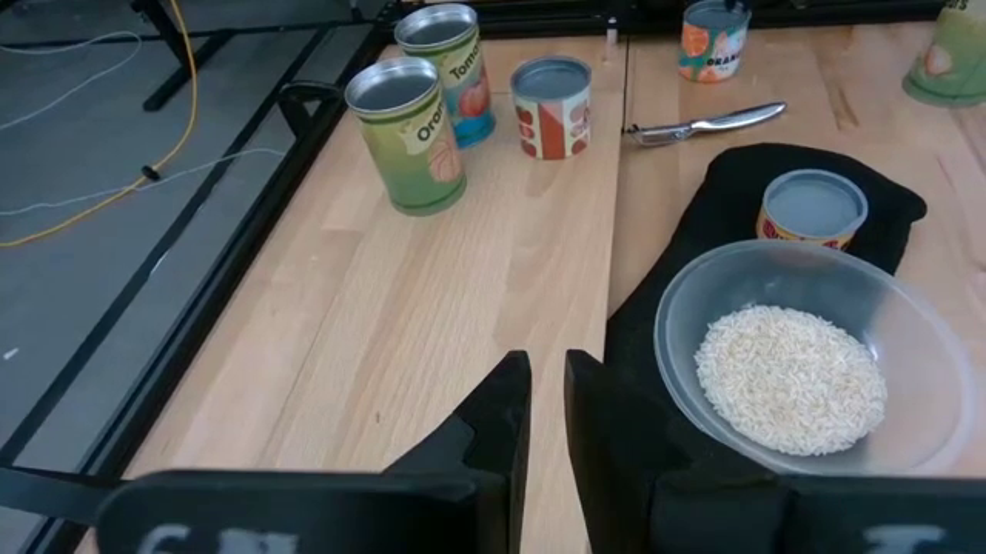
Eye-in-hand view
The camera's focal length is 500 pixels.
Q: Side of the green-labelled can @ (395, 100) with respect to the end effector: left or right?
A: Left.
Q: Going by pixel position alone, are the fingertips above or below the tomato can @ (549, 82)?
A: Below.
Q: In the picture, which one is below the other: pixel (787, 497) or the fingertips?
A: Pixel (787, 497).
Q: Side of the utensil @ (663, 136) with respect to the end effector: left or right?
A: Right.
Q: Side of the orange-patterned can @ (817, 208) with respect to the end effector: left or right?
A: Right.
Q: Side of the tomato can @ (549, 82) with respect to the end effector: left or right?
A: Right.
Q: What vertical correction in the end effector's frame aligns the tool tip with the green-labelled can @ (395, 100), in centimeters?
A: 5.6 centimeters up.
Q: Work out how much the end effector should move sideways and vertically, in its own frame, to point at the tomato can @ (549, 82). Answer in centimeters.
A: 3.0 centimeters right; 7.0 centimeters up.
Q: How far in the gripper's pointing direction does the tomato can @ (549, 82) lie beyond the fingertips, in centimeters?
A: 33.1 centimeters.
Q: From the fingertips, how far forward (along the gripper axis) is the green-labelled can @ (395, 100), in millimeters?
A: 290 millimeters.
